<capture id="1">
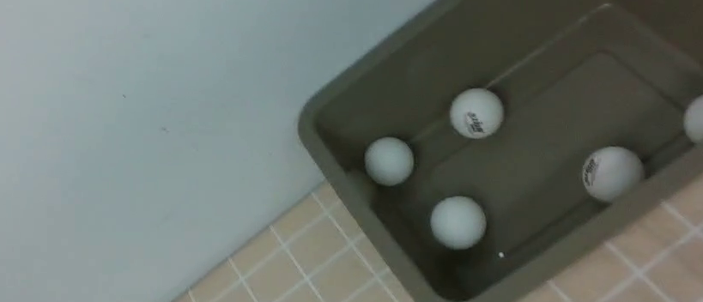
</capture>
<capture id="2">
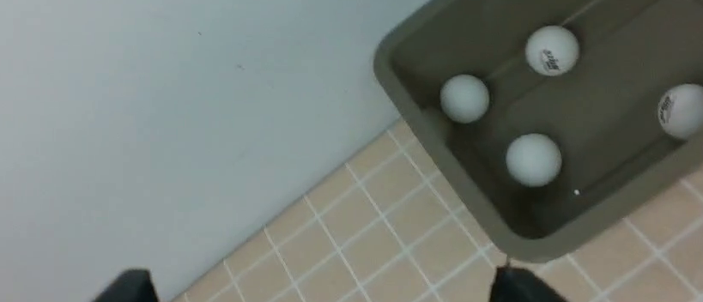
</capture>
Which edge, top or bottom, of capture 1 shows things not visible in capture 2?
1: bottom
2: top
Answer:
2
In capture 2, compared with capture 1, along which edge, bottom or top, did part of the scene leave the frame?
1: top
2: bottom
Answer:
1
